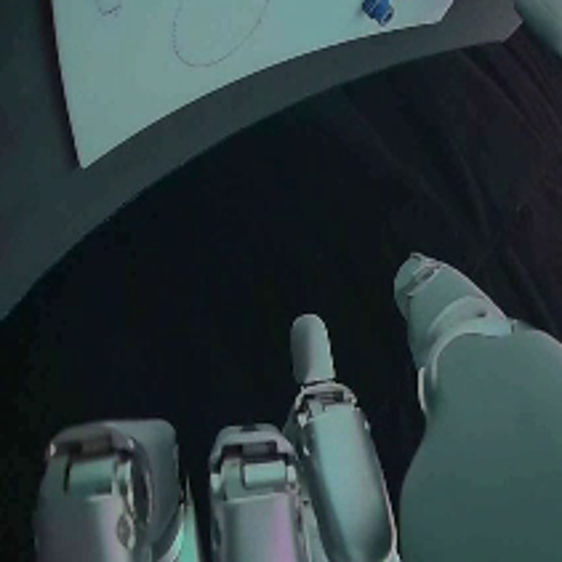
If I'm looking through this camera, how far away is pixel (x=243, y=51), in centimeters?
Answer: Approximately 25.6 cm.
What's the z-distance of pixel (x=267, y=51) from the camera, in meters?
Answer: 0.272 m, roughly.
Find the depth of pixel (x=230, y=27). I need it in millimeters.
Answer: I'd say 229 mm.
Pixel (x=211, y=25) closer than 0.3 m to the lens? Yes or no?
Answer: yes
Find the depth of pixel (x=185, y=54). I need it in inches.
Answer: Approximately 8.6 in.
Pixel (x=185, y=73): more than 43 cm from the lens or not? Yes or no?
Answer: no
